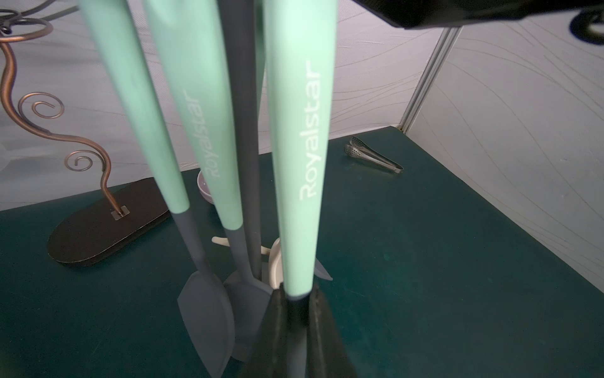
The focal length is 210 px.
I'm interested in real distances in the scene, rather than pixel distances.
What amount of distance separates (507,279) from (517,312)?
6.4 centimetres

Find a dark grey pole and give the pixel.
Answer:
[243,131]

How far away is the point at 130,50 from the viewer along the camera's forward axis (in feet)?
0.215

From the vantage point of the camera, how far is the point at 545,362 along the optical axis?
0.344 meters

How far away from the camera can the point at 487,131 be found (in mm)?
588

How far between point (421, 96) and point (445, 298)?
0.596m

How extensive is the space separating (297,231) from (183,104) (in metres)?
0.052

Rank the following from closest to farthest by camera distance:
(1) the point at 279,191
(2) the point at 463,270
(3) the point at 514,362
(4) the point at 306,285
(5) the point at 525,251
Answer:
(1) the point at 279,191, (4) the point at 306,285, (3) the point at 514,362, (2) the point at 463,270, (5) the point at 525,251

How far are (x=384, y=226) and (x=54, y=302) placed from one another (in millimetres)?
601

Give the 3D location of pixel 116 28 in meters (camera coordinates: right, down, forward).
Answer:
(-0.052, -0.041, 0.060)

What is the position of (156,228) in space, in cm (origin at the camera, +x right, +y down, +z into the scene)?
(-28.4, 8.6, 42.4)

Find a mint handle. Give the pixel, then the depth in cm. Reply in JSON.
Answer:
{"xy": [300, 147], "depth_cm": 5.2}

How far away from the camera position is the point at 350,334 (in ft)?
1.118

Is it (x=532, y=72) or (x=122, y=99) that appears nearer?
(x=122, y=99)

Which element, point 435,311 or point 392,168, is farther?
point 392,168

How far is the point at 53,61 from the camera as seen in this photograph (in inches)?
12.15

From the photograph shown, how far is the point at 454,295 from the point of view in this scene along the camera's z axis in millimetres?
398

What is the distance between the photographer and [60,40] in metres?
0.300

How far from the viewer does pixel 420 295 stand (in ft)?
1.288
